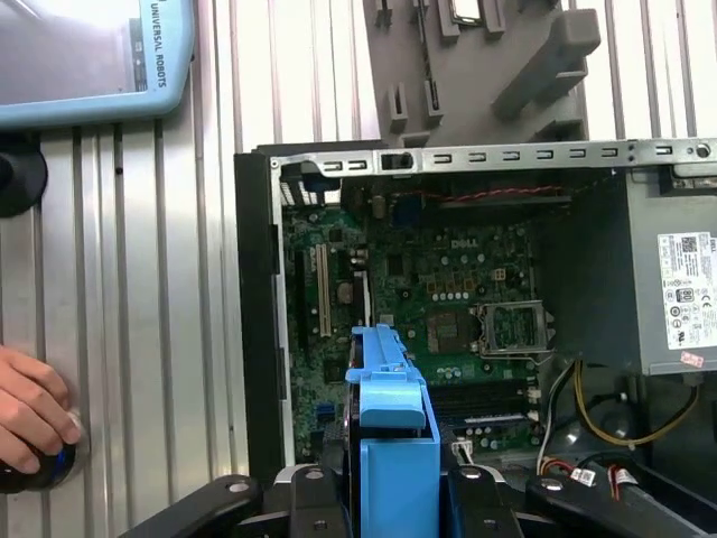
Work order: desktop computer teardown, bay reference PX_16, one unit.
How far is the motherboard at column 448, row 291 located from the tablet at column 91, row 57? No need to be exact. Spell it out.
forty centimetres
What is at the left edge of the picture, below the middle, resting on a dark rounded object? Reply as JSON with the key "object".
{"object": "human hand"}
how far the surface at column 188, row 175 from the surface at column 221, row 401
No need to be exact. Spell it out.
twenty-three centimetres
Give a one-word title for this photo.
Disassembly
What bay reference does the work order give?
Bay reference PX_16
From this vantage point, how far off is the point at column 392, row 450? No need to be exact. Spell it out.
twelve centimetres
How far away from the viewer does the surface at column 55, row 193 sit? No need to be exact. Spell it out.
forty-four centimetres
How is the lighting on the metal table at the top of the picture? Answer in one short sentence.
The table is very bright there, with washed-out glare.
